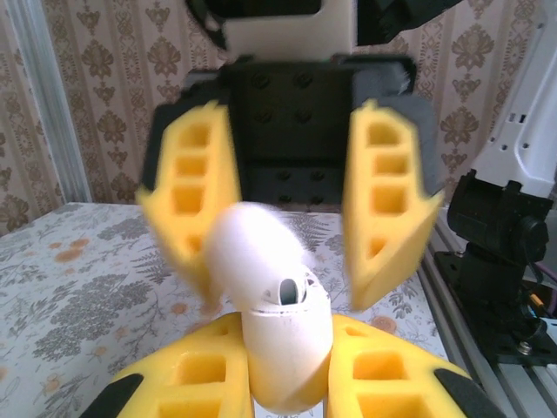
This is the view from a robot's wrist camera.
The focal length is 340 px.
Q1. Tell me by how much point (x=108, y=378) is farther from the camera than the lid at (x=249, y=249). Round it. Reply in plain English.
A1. by 25 centimetres

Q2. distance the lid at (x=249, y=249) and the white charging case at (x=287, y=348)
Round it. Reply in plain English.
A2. roughly 2 centimetres

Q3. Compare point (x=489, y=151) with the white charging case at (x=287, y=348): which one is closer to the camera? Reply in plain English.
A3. The white charging case at (x=287, y=348) is nearer.

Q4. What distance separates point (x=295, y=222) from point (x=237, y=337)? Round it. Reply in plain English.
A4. About 56 centimetres apart.

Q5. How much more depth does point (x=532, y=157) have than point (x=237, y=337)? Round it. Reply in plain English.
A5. Roughly 24 centimetres.

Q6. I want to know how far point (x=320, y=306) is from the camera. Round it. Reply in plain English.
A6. That's 7 centimetres.

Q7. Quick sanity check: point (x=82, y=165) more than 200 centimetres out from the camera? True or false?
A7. false

